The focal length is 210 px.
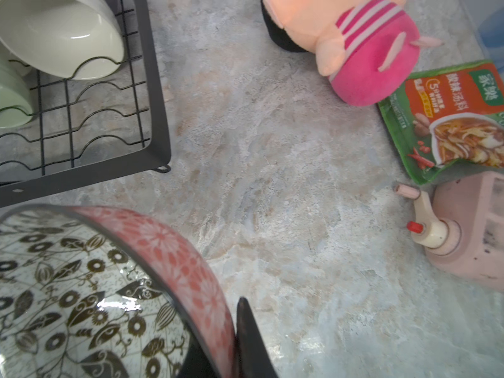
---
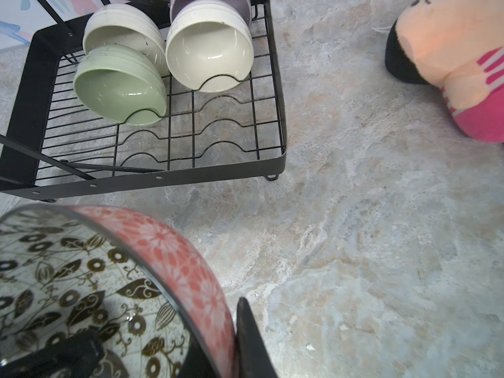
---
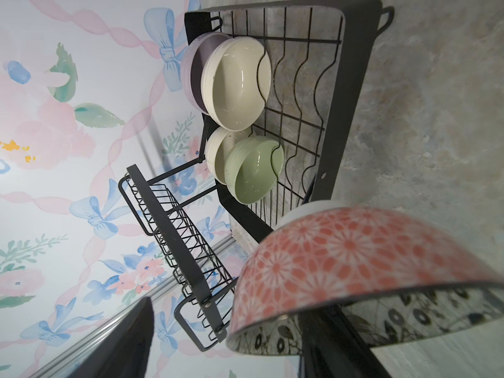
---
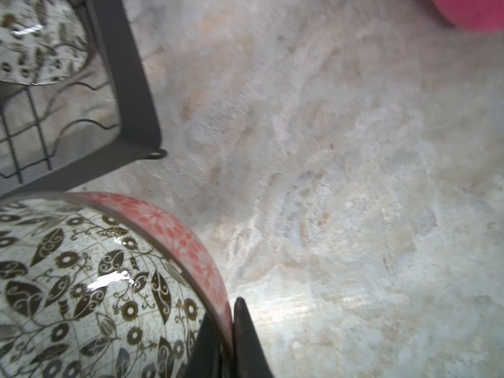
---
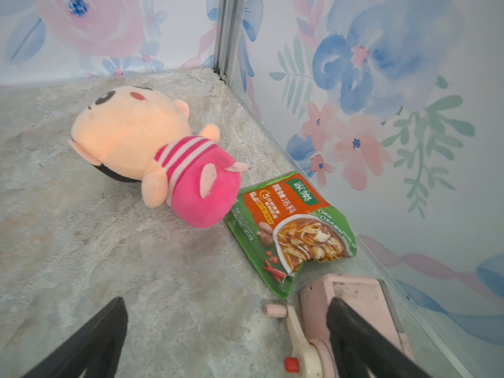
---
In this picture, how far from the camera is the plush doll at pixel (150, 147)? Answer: 20.1 cm from the camera.
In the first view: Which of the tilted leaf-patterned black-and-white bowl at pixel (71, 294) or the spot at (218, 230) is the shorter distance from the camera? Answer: It's the tilted leaf-patterned black-and-white bowl at pixel (71, 294).
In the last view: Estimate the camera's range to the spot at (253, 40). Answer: Depth: 40.4 cm.
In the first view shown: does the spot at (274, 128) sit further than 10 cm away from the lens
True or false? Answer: True
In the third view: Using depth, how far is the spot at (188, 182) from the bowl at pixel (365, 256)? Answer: roughly 60.0 cm
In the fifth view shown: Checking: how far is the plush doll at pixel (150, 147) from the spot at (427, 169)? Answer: Roughly 29.7 cm in a straight line.
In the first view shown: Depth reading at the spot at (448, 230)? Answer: 21.7 cm or so.
